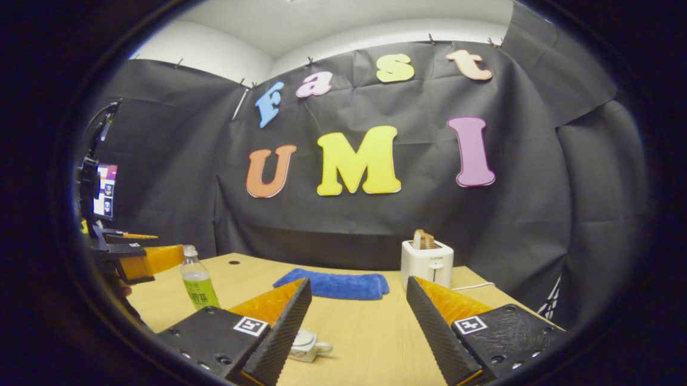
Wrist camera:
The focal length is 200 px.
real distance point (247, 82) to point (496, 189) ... 1.875 m
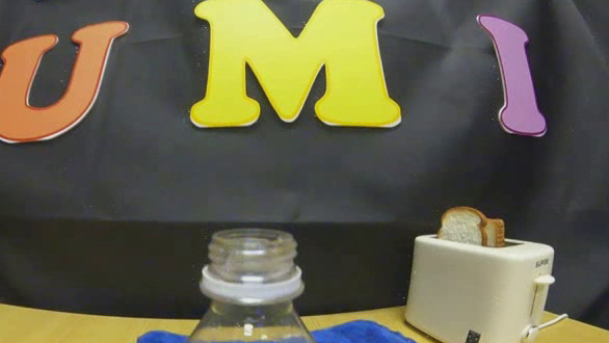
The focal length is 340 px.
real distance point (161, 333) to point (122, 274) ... 0.132 m
